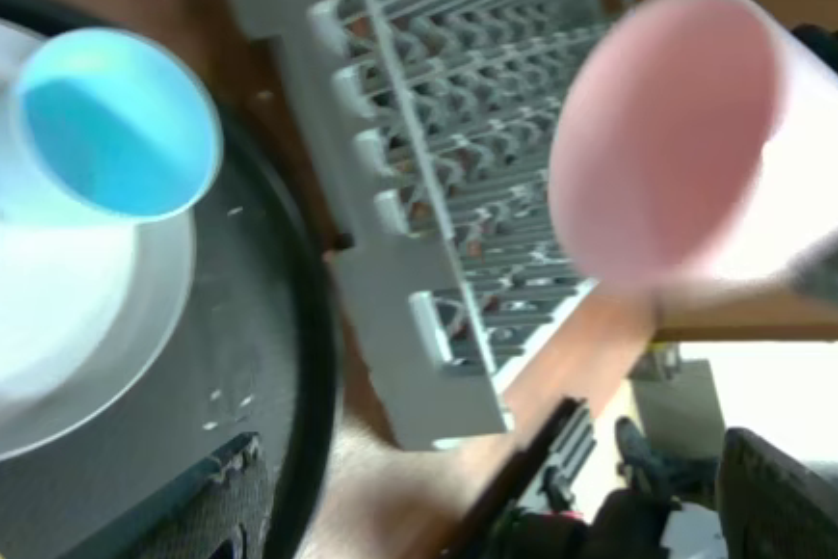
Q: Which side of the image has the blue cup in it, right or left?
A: left
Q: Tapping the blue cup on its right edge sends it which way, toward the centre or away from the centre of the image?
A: away from the centre
